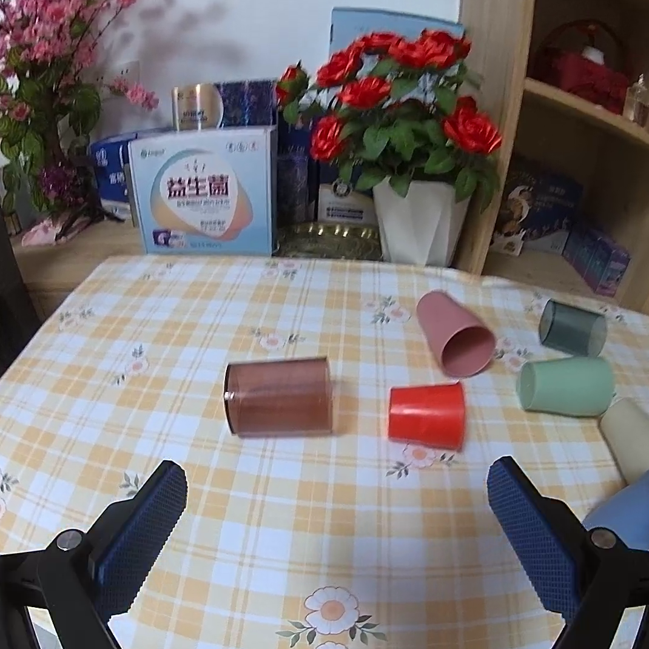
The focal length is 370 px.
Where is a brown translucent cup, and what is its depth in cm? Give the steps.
Pixel: (284, 398)
Endpoints: (224, 402), (332, 395)
Apparent size = sqrt((332 - 224)^2 + (402 - 395)^2) = 108 px
True size: about 9.1 cm
Distance = focal length * true size / apparent size = 370 * 9.1 / 108 = 31.2 cm
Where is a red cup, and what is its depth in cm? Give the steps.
Pixel: (423, 415)
Endpoints: (388, 416), (464, 416)
Apparent size = 464 - 388 = 76 px
True size: about 6.7 cm
Distance = focal length * true size / apparent size = 370 * 6.7 / 76 = 32.6 cm
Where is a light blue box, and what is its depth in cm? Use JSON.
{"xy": [204, 187], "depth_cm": 59.6}
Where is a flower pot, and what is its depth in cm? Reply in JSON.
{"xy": [420, 225], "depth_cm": 55.1}
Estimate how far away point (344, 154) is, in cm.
47.6
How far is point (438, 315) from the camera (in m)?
0.423
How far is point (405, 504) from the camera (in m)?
0.298
